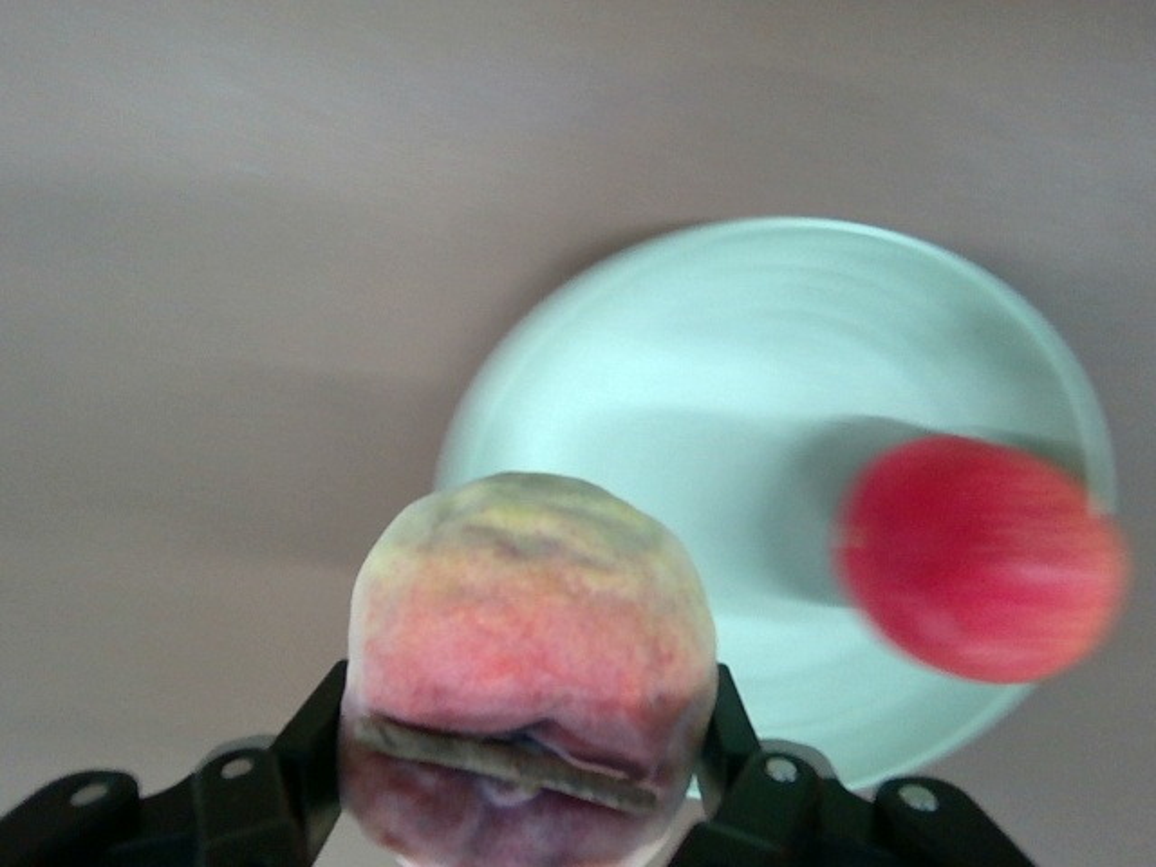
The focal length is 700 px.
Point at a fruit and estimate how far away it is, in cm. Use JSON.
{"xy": [978, 555], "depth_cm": 19.4}
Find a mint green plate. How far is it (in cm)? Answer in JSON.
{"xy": [719, 371], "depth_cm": 24.5}
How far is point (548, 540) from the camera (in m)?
0.118
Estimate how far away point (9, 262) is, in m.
0.247
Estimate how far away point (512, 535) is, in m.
0.119
